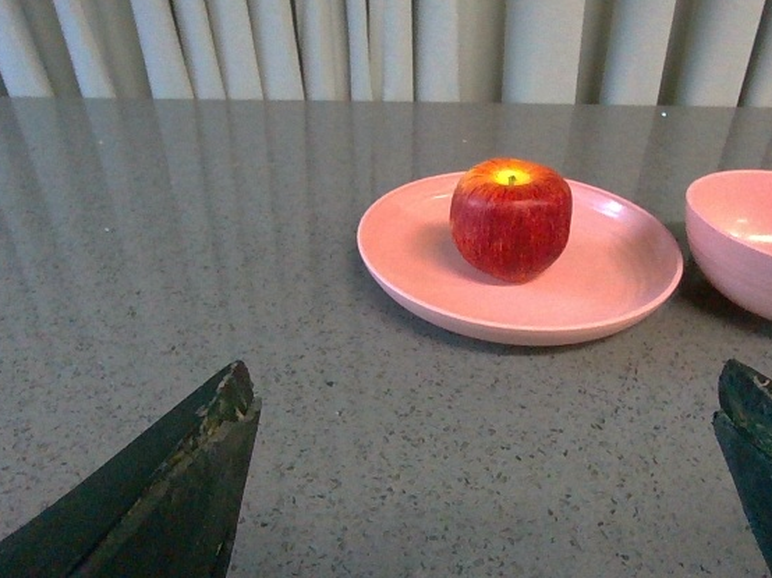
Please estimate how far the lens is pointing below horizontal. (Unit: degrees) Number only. 33
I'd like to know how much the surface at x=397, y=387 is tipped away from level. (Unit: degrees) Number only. 0
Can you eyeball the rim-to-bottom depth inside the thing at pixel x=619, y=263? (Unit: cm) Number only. 2.4
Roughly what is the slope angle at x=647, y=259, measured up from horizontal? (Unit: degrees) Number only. 44
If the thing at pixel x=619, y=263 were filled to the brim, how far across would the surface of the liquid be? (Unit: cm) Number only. 18.3
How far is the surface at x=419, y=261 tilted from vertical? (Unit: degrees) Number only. 83
